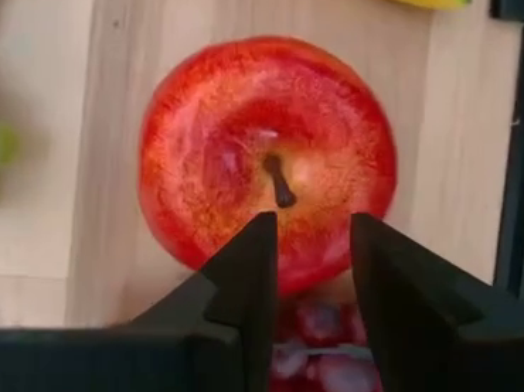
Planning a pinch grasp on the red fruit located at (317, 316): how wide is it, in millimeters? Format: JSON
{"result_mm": 16}
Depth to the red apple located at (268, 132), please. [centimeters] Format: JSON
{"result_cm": 12.9}
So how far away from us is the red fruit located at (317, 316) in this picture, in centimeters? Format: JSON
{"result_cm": 16.3}
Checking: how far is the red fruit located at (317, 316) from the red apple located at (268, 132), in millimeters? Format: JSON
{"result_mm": 74}
